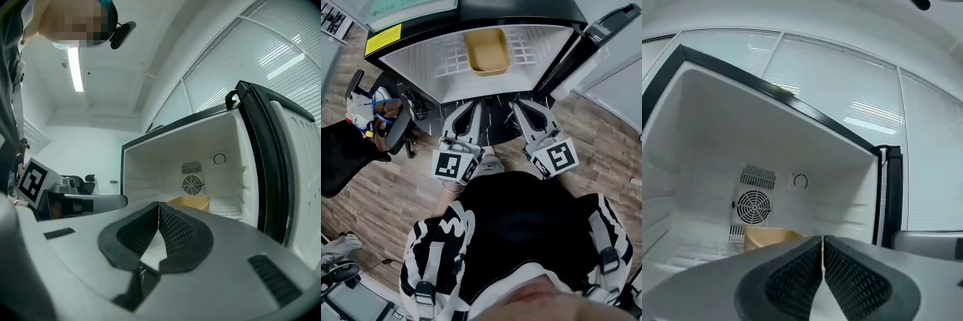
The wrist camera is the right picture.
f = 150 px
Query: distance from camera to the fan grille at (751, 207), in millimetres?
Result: 335mm
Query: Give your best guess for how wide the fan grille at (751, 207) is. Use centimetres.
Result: 8.5cm
